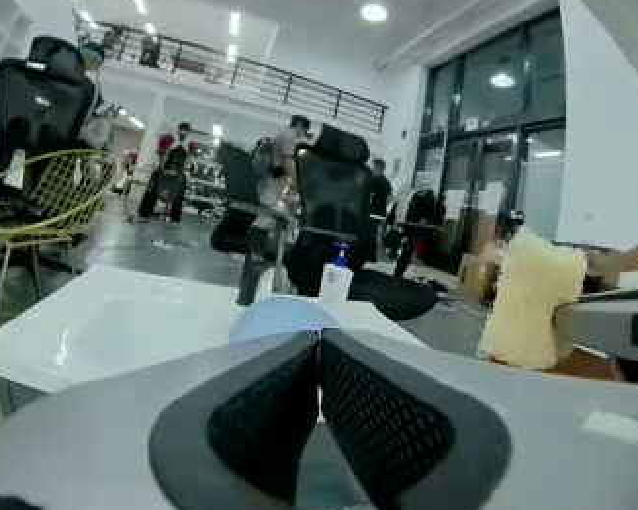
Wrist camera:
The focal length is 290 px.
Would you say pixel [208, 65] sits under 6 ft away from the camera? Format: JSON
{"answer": false}
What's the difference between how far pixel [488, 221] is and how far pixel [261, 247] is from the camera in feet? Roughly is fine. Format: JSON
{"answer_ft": 11}
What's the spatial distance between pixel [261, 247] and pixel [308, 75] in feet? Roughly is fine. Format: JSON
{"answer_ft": 20}
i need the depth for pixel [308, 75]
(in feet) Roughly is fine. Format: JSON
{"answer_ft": 18}
